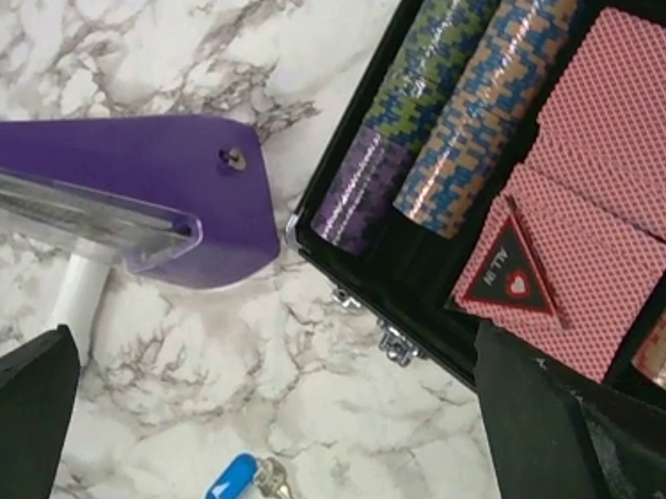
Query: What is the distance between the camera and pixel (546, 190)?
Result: In this image, the depth of pixel (546, 190) is roughly 343mm.
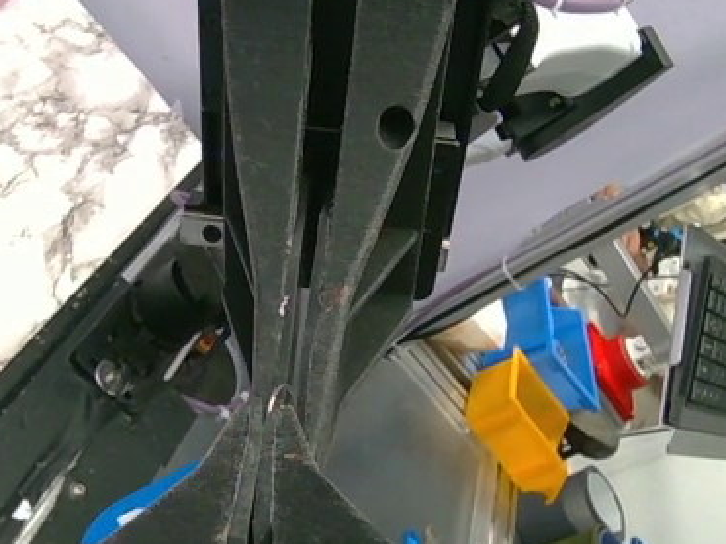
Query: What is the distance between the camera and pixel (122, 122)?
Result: In this image, the depth of pixel (122, 122) is roughly 756mm.
